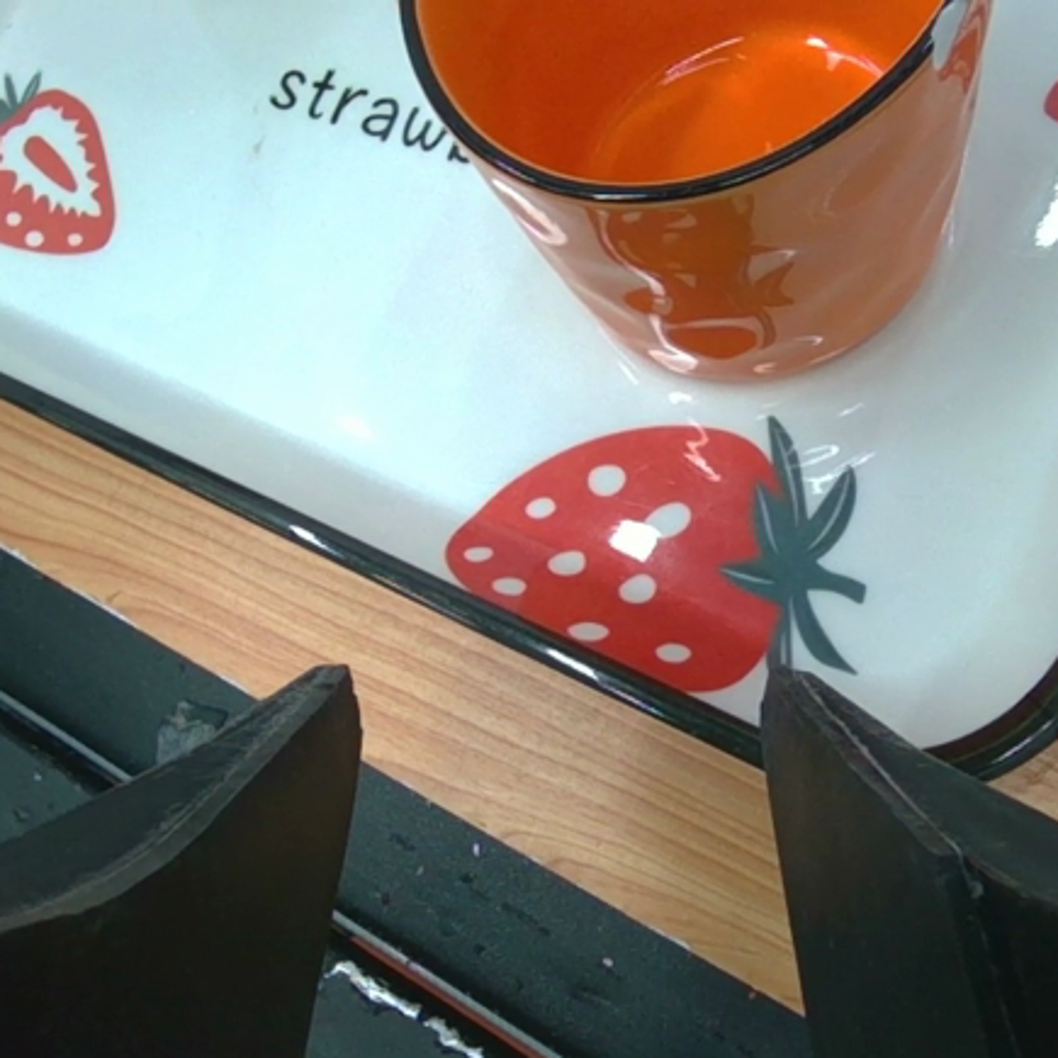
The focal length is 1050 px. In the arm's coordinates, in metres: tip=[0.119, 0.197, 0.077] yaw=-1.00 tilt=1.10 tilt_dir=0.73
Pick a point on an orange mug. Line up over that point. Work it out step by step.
Orange mug: at (713, 139)
Where the gripper would land: (645, 721)
Gap right in the picture ≈ 0.016 m
Gap up in the picture ≈ 0.125 m
Picture right, in the arm's axes = (cos(yaw), sin(yaw)) = (cos(-1.00), sin(-1.00)) = (0.540, -0.841)
Picture up, in the arm's axes = (-sin(yaw), cos(yaw)) = (0.841, 0.540)
Move = gap right * picture right + gap up * picture up = 0.016 * (0.540, -0.841) + 0.125 * (0.841, 0.540) = (0.114, 0.054) m
New position = tip + move = (0.119, 0.197) + (0.114, 0.054) = (0.233, 0.251) m
Distance to move = sqrt(0.114^2 + 0.054^2) = 0.126 m
Lined up already (within 0.02 m)? 0.126 >= 0.02, so no
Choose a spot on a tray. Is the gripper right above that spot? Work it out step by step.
Tray: at (268, 302)
Where the gripper would land: (645, 721)
Gap right in the picture ≈ -0.097 m
Gap up in the picture ≈ 0.106 m
Picture right, in the arm's axes = (cos(yaw), sin(yaw)) = (cos(-1.00), sin(-1.00)) = (0.540, -0.841)
Picture up, in the arm's axes = (-sin(yaw), cos(yaw)) = (0.841, 0.540)
Move = gap right * picture right + gap up * picture up = -0.097 * (0.540, -0.841) + 0.106 * (0.841, 0.540) = (0.037, 0.139) m
New position = tip + move = (0.119, 0.197) + (0.037, 0.139) = (0.156, 0.336) m
Distance to move = sqrt(0.037^2 + 0.139^2) = 0.144 m
Lined up (within 0.02 m)? 0.144 >= 0.02, so no
